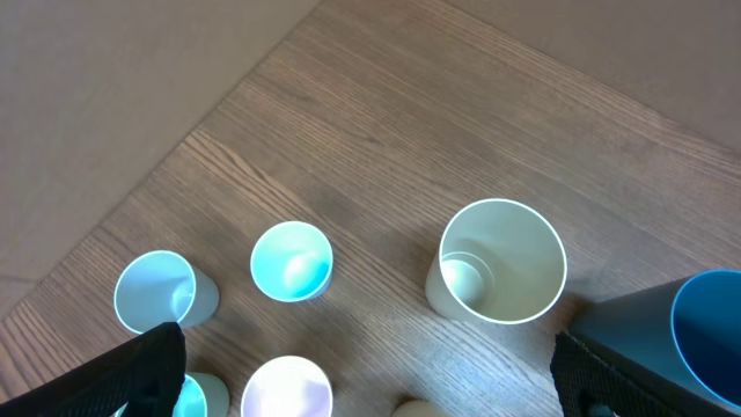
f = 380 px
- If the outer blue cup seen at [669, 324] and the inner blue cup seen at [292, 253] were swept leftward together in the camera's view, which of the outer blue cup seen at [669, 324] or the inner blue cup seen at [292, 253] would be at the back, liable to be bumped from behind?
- The outer blue cup.
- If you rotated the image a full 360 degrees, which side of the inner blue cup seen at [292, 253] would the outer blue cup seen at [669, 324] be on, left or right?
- Right.
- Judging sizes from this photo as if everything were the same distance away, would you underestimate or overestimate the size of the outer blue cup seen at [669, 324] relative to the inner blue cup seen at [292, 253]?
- Overestimate.
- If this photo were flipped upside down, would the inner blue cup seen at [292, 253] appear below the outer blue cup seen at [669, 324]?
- Yes.
